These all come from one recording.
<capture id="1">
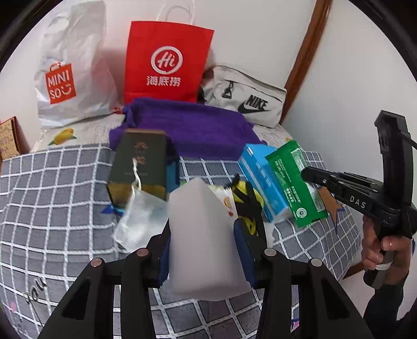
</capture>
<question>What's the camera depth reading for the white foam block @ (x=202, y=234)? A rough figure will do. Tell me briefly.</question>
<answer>0.09 metres from the camera.</answer>
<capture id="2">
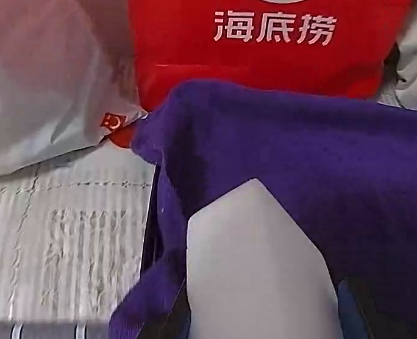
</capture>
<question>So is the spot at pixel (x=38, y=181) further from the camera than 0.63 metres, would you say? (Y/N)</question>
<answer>N</answer>
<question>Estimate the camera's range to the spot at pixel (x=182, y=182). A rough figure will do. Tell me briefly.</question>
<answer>The camera is 0.26 metres from the spot at pixel (x=182, y=182).</answer>
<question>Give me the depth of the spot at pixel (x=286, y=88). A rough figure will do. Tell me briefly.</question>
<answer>It's 0.32 metres away.</answer>
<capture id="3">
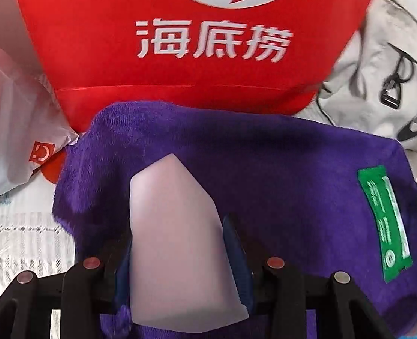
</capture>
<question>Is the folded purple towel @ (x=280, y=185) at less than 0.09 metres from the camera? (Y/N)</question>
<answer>N</answer>
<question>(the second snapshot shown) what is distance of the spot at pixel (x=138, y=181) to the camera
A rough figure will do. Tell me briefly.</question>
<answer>Somewhere near 0.29 metres.</answer>
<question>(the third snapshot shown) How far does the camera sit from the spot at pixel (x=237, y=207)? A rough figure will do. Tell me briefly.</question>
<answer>0.17 metres, roughly.</answer>
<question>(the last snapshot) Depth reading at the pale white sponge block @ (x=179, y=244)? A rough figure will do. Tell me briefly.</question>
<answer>The camera is 0.09 metres from the pale white sponge block @ (x=179, y=244).</answer>
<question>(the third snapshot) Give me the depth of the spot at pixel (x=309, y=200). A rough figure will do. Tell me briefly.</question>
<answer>It's about 0.19 metres away.</answer>
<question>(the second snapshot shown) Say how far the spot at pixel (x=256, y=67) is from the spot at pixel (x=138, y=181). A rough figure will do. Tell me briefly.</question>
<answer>That's roughly 0.13 metres.</answer>
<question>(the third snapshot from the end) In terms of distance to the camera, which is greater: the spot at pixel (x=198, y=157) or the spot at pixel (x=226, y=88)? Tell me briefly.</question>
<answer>That's the spot at pixel (x=226, y=88).</answer>
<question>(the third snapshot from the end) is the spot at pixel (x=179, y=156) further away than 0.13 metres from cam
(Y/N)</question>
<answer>Y</answer>
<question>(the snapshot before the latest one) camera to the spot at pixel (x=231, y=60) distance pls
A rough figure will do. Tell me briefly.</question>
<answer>0.30 metres from the camera.</answer>
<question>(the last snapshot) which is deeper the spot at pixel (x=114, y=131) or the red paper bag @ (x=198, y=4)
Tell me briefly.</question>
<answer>The more distant is the spot at pixel (x=114, y=131).</answer>
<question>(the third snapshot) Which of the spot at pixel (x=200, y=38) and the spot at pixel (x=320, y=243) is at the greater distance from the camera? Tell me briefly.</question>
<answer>I think the spot at pixel (x=320, y=243).</answer>
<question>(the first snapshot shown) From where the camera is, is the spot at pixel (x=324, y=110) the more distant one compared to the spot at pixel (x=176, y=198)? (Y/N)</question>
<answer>Y</answer>
